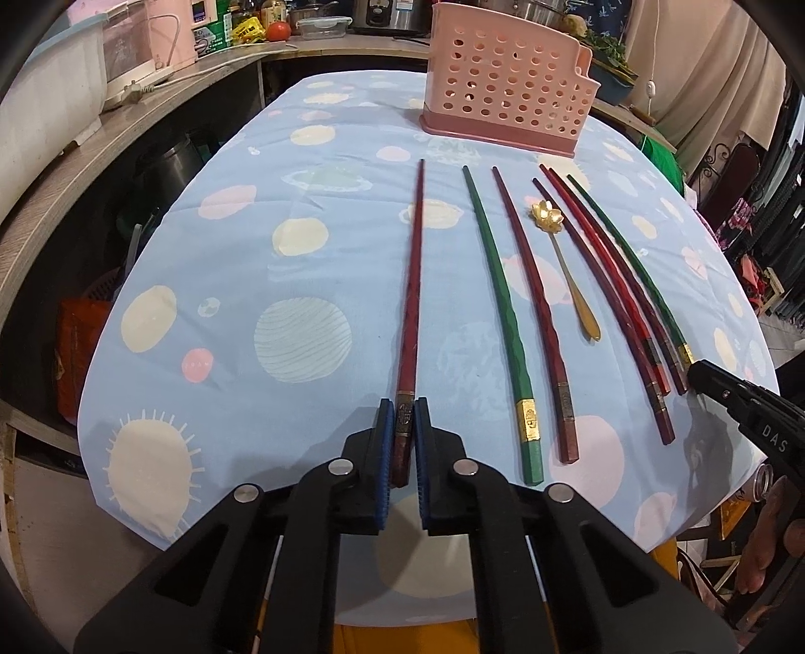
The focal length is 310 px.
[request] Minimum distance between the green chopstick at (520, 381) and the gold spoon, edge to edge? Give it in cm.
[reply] 4.2 cm
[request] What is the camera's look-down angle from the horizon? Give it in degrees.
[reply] 59°
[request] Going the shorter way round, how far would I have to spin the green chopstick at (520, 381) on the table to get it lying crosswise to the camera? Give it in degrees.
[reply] 85°
